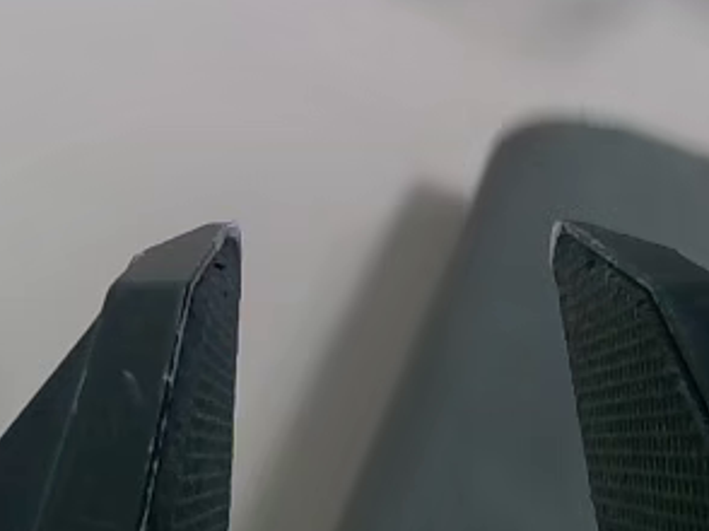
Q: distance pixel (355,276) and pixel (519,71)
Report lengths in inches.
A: ~3.6 inches
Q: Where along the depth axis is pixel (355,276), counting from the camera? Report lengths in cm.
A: 21.4 centimetres or so.
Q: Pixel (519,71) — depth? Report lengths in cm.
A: Somewhere near 26.7 centimetres.
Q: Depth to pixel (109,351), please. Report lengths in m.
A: 0.072 metres from the camera.
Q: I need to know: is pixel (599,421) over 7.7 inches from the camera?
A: nope
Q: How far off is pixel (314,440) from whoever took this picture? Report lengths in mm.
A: Pixel (314,440) sits about 185 millimetres away.
